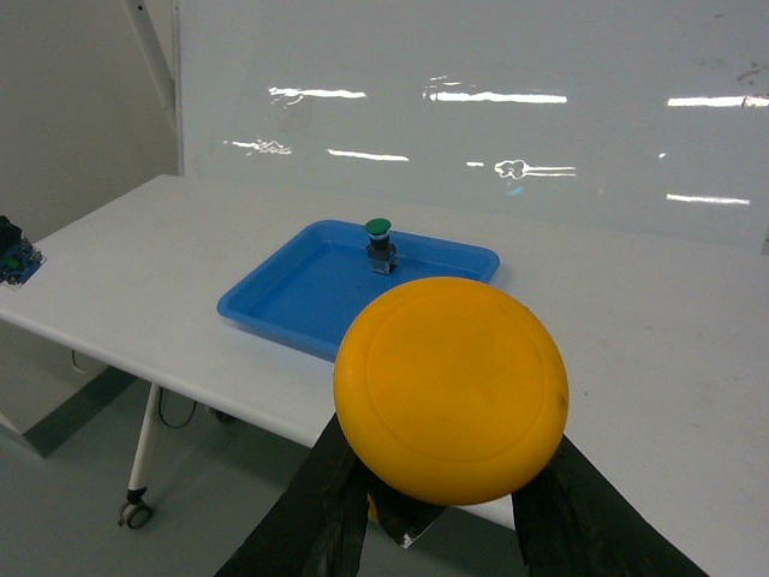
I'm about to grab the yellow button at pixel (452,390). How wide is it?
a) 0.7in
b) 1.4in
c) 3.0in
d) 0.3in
b) 1.4in
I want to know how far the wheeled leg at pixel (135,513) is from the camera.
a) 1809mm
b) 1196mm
b) 1196mm
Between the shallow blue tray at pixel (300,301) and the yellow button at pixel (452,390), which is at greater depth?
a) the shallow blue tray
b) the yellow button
a) the shallow blue tray
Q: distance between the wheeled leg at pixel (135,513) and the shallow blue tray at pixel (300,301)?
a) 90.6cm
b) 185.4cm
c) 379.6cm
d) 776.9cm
a) 90.6cm
